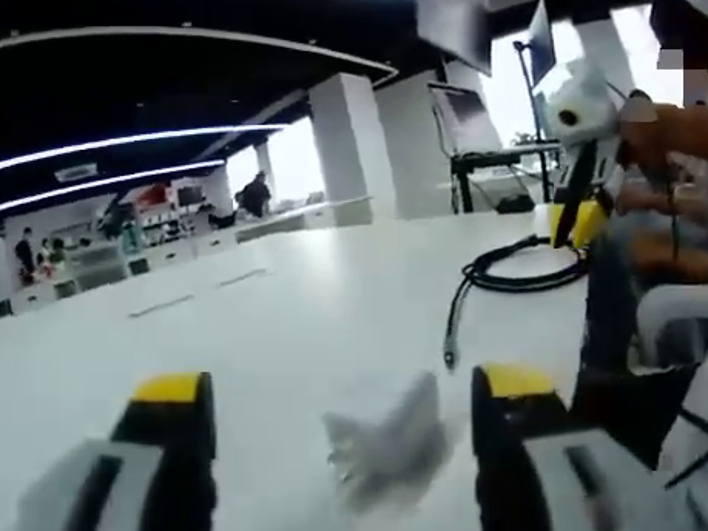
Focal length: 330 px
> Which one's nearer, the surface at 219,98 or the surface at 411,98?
The surface at 219,98
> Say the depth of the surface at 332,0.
2.43 m
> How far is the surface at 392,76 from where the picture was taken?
4.73 m
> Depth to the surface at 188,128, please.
4.57 m
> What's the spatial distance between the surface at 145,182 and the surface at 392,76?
4.81 m
